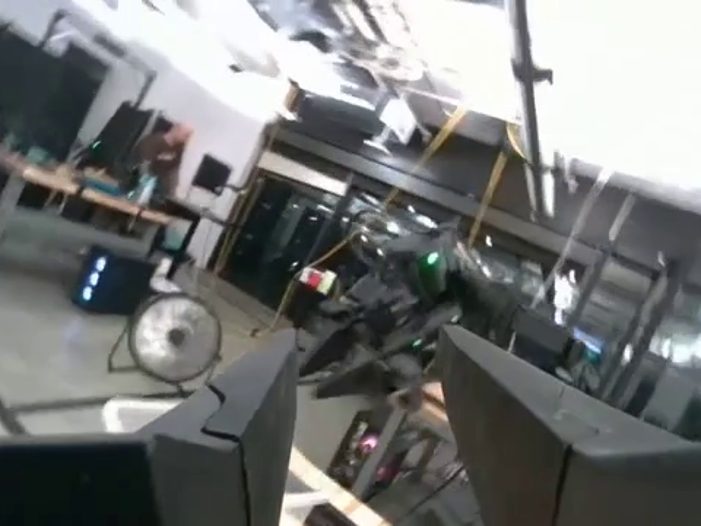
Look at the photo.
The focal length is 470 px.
Checking the spot at pixel x=168, y=348 against the spot at pixel x=675, y=333, the one with less depth is the spot at pixel x=168, y=348.
The vector from the spot at pixel x=675, y=333 to the spot at pixel x=56, y=120 has a length of 19.4 ft.
The spot at pixel x=624, y=231 lies at a distance from the spot at pixel x=387, y=197 of about 7.7 ft.
The estimated depth of the spot at pixel x=387, y=197 from the camera is 17.0 ft.
Measured from the camera, the spot at pixel x=56, y=120 is 13.3 ft away.
The spot at pixel x=168, y=348 and the spot at pixel x=676, y=332 are 14.4 ft apart.
The distance between the lens and the spot at pixel x=624, y=231 is 15.2 ft.
